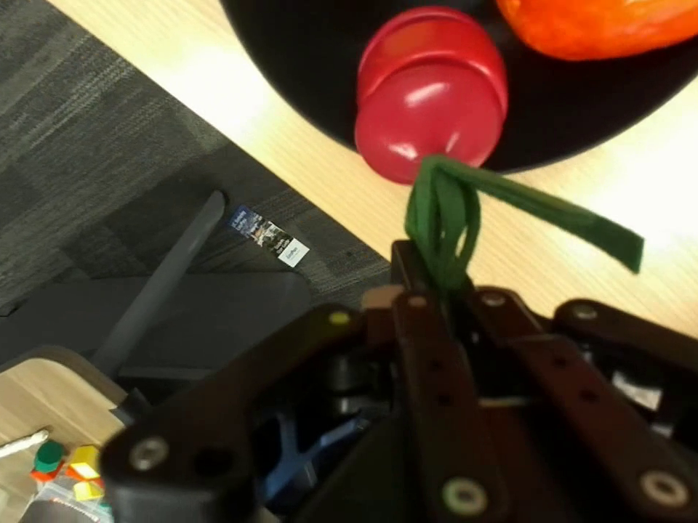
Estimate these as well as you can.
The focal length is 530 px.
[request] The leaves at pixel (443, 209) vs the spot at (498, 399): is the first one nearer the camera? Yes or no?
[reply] No
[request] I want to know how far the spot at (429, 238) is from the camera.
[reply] The estimated depth of the spot at (429, 238) from the camera is 15.2 centimeters.
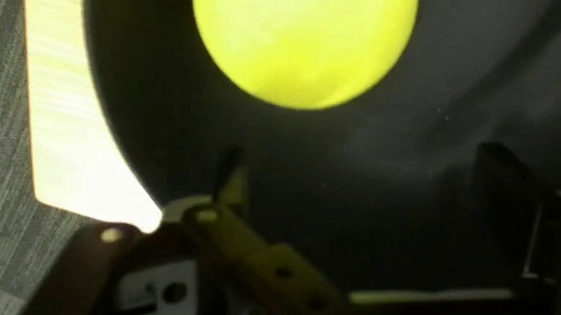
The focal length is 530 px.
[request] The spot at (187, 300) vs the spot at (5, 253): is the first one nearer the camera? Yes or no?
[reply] Yes
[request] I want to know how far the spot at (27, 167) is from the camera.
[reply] The estimated depth of the spot at (27, 167) from the camera is 140.7 centimeters.
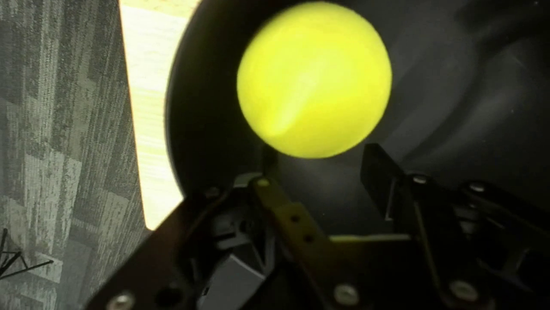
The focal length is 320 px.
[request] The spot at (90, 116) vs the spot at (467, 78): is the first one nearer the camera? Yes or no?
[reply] No
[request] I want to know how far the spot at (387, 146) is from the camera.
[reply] The estimated depth of the spot at (387, 146) from the camera is 16.9 centimeters.
